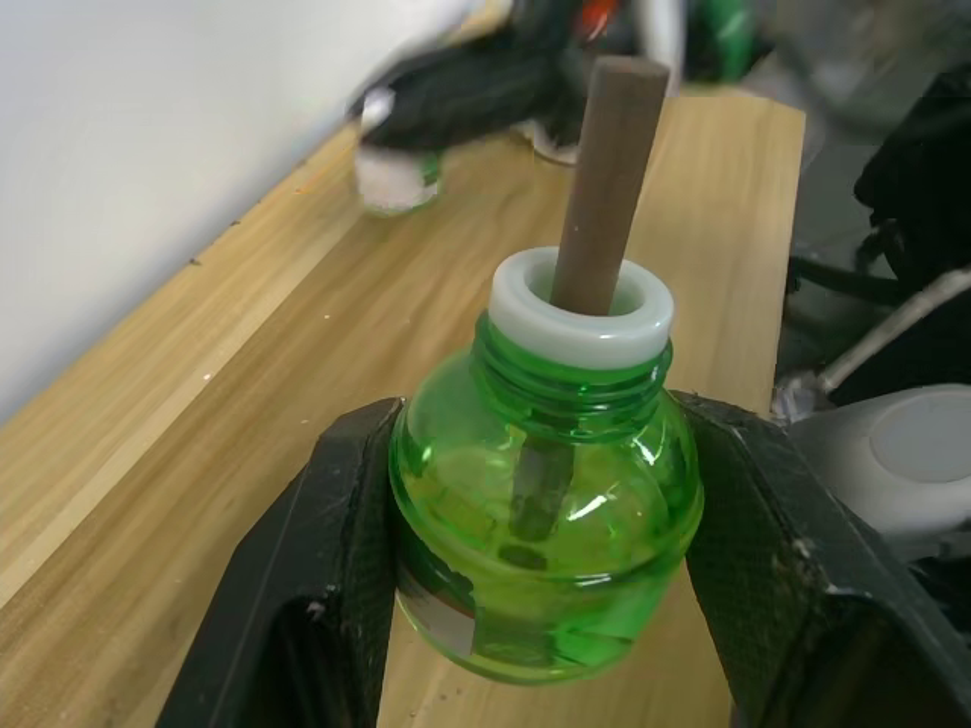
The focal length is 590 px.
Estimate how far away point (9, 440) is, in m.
0.259
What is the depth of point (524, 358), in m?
0.067
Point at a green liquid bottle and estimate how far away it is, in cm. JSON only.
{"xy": [543, 516], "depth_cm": 7.0}
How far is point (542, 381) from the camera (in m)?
0.068
